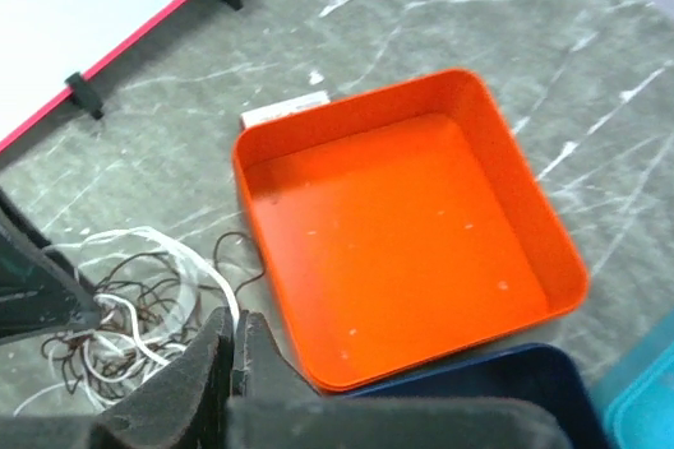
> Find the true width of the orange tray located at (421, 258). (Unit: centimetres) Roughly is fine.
Around 19 cm, I'd say.
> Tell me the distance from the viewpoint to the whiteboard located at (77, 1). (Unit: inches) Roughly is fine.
About 16 in from the camera.
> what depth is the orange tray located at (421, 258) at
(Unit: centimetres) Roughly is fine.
The orange tray located at (421, 258) sits about 40 cm away.
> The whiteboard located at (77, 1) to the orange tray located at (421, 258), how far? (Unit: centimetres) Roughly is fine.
The distance is about 32 cm.
